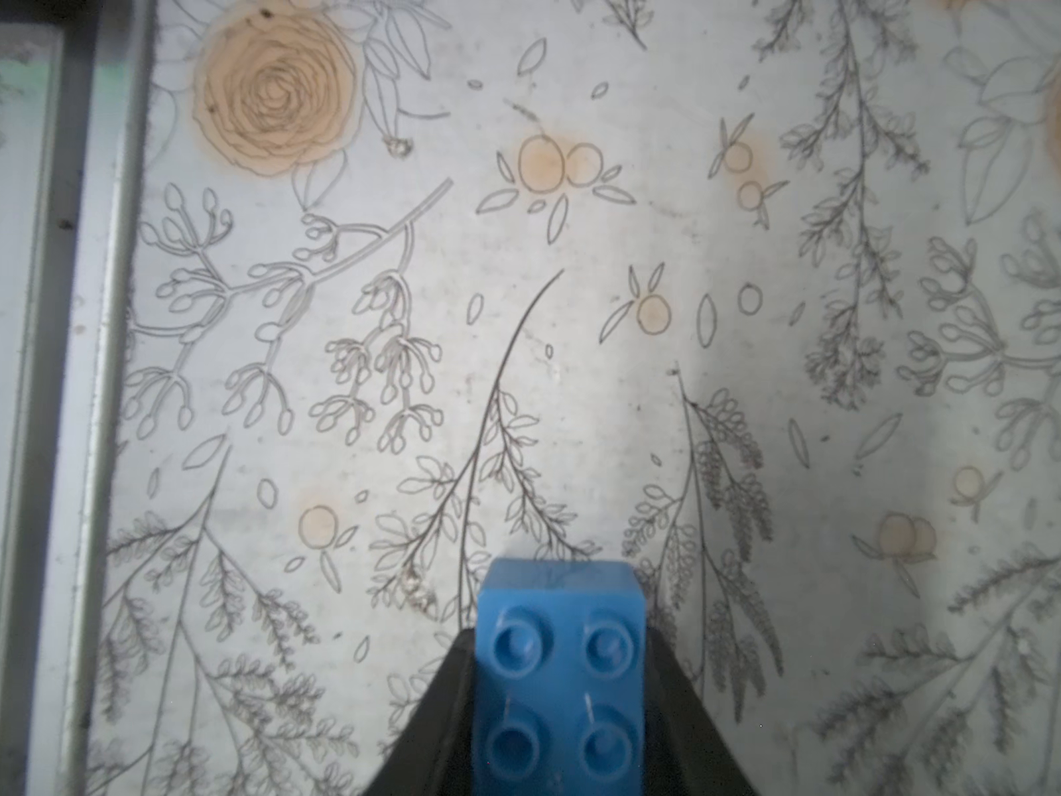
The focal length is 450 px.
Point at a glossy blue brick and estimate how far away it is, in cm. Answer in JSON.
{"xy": [562, 694], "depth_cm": 8.0}
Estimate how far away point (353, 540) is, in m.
0.103
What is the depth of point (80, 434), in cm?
10.3
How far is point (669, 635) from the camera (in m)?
0.102
